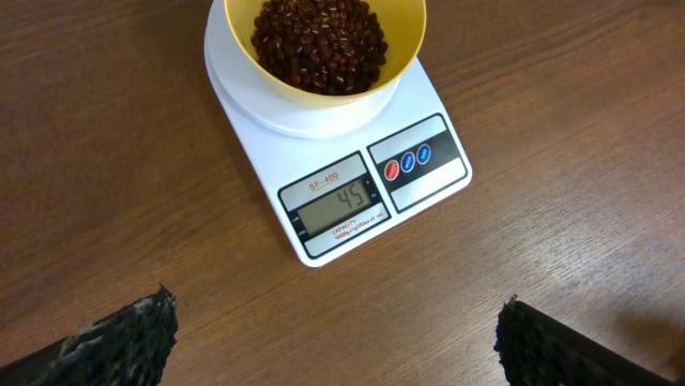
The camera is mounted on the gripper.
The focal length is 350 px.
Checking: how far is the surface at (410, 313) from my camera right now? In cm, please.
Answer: around 26.9 centimeters
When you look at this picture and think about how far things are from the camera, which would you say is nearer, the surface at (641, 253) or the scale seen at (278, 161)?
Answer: the scale seen at (278, 161)
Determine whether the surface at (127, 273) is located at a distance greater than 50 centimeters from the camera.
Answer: nope
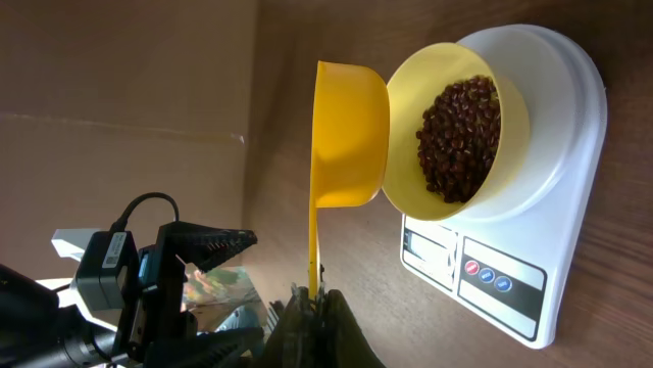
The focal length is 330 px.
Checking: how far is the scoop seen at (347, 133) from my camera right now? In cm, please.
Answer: around 12.0 centimeters
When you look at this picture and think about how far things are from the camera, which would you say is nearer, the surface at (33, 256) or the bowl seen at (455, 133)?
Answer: the bowl seen at (455, 133)
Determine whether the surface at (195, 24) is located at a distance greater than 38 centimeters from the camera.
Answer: yep
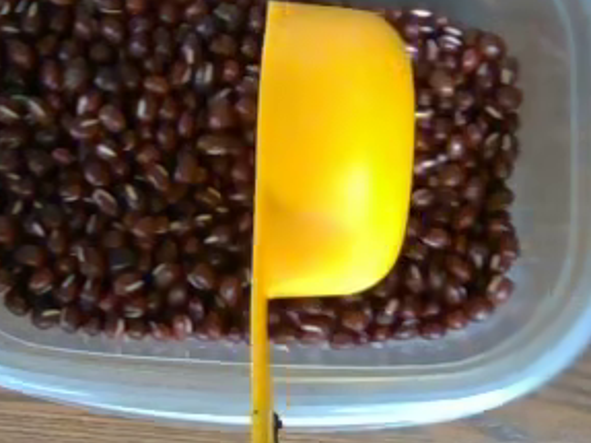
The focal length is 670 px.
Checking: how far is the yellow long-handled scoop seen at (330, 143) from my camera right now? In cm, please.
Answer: around 12.1 centimeters
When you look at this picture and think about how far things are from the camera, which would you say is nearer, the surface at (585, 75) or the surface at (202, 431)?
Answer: the surface at (585, 75)
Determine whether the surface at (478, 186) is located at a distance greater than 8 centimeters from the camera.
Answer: yep
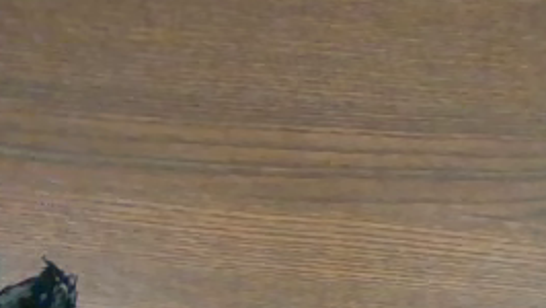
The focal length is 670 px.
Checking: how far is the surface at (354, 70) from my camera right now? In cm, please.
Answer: around 28.7 centimeters
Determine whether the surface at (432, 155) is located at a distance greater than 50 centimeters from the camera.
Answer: nope
